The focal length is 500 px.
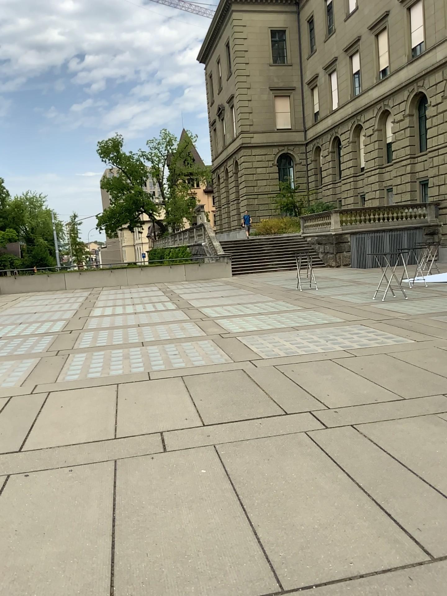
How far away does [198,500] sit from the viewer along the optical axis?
117 inches

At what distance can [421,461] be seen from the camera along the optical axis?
10.9 feet

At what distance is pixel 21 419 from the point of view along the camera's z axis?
15.0 feet

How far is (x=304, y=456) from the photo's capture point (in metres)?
3.50

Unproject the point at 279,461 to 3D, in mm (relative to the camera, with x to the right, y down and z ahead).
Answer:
(383, 1148, 3453)

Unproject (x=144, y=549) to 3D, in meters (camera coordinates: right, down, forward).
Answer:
(-0.41, 1.29, 2.53)

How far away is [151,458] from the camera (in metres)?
3.61

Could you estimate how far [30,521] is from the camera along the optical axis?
2.86 metres

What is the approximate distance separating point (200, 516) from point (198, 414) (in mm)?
1667

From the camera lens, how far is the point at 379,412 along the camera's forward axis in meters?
4.28

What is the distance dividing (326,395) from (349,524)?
2.17 m

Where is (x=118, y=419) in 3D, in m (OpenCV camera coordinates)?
(-0.95, 1.10, 4.44)

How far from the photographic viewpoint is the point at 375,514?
107 inches

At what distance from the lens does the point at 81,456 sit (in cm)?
373
